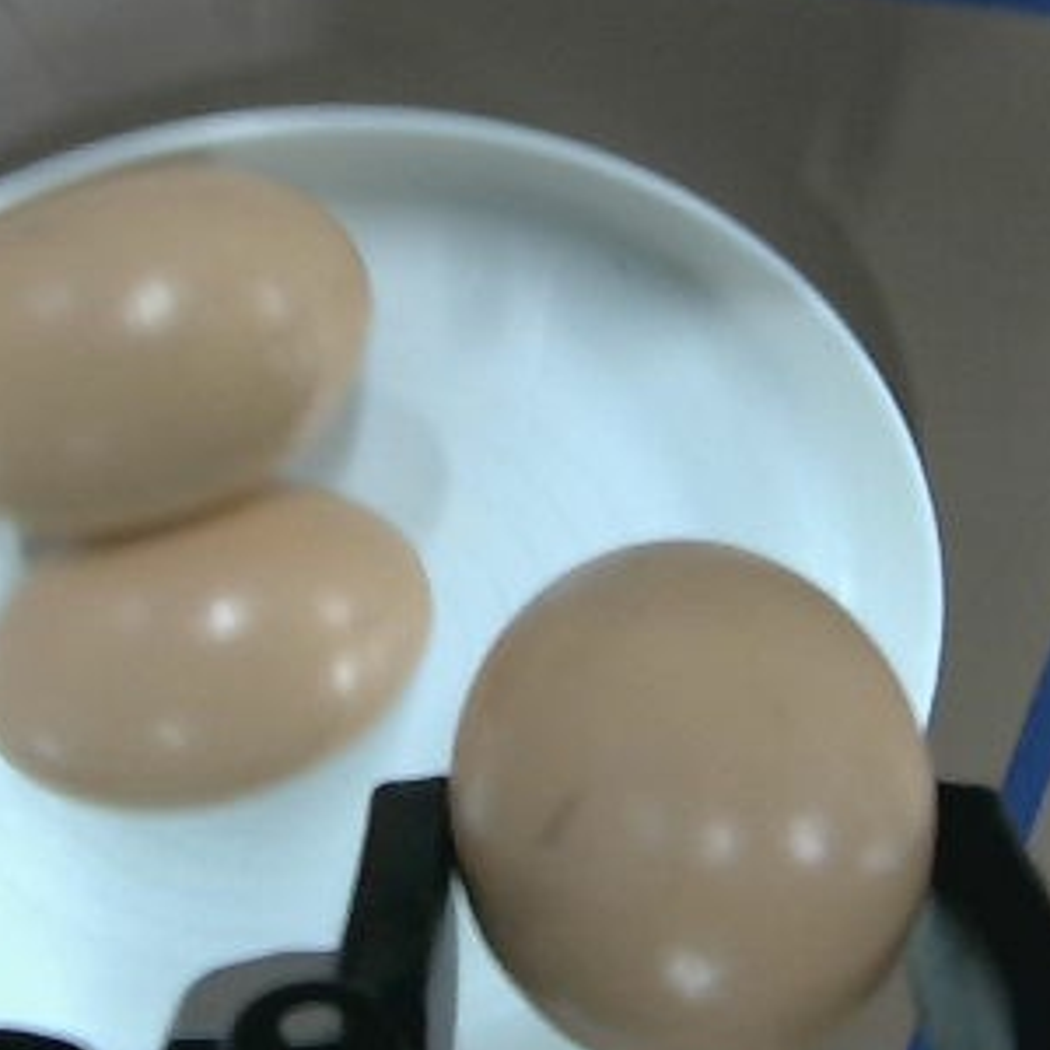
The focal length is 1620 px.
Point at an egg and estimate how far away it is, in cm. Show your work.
Position in the image: (691, 806)
Endpoints: (542, 592), (841, 1027)
Size in the image = sqrt((841 - 542)^2 + (1027 - 592)^2) = 528 px
Actual size: about 4.0 cm
Distance = focal length * actual size / size in the image = 1620 * 4.0 / 528 = 12.3 cm
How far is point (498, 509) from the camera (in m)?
0.239
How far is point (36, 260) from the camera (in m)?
0.181
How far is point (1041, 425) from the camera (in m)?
0.259
